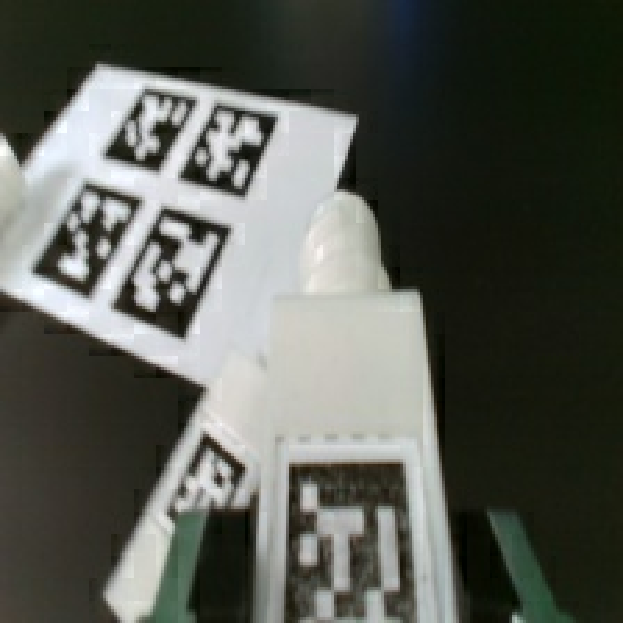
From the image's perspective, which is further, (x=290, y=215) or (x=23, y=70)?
(x=23, y=70)

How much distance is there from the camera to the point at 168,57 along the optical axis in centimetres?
33.0

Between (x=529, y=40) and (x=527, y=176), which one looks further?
(x=529, y=40)

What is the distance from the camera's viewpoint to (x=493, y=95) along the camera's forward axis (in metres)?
0.259

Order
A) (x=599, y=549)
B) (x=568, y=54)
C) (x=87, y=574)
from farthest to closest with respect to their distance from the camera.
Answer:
(x=568, y=54) > (x=87, y=574) > (x=599, y=549)

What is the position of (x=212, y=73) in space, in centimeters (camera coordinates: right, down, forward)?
(-7.3, -9.3, 31.2)

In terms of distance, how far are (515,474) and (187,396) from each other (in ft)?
0.447

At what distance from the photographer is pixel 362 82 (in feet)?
0.928

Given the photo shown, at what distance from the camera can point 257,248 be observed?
0.230m

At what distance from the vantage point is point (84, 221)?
0.853ft

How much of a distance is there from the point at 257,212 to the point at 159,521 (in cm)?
12.4

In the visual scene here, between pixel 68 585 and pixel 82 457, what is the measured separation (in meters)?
0.033

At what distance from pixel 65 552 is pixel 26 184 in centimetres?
16.2

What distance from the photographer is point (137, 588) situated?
0.133 metres

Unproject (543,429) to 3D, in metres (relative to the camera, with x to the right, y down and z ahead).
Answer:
(0.087, 0.027, 0.169)

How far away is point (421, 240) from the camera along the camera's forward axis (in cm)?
21.8

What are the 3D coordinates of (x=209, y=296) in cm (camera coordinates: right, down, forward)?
(-5.3, -0.3, 22.1)

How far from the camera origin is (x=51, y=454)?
0.637 ft

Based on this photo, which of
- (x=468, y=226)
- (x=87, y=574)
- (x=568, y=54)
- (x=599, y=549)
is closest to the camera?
(x=599, y=549)

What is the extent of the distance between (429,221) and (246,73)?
15.1cm

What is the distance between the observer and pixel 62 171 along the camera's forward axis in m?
0.285

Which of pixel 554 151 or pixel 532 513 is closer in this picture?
pixel 532 513

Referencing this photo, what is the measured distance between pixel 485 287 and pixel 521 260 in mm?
20
